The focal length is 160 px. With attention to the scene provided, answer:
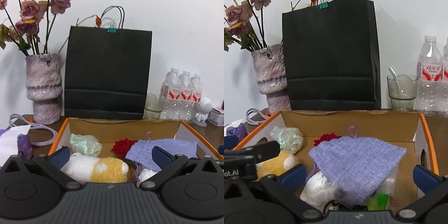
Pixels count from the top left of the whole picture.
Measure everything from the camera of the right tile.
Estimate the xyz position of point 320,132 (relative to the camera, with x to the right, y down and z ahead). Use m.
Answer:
(-0.036, 0.047, 0.381)

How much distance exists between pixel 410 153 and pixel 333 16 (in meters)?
0.353

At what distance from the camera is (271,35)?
549mm

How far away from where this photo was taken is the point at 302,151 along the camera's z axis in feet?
1.151

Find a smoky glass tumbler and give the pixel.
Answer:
(401, 92)

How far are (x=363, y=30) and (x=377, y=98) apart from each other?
174mm

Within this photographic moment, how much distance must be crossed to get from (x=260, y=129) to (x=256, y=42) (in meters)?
0.285

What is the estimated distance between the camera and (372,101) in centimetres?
38.8

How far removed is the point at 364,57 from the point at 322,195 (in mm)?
288

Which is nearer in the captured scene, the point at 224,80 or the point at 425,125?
the point at 425,125

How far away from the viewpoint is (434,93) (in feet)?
1.245

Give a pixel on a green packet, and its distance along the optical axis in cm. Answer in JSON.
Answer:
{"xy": [378, 201], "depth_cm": 18.1}

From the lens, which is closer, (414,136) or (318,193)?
(318,193)

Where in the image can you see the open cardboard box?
(422,142)

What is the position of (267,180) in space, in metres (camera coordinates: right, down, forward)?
(-0.041, 0.038, 0.083)

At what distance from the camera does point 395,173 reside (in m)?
0.201

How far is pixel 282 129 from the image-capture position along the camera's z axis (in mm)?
336

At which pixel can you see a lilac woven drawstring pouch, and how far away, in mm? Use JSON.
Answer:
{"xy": [357, 162], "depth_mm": 217}

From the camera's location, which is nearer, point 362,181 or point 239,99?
point 362,181

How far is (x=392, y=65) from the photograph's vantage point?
0.445 metres

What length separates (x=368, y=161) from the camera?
0.207m
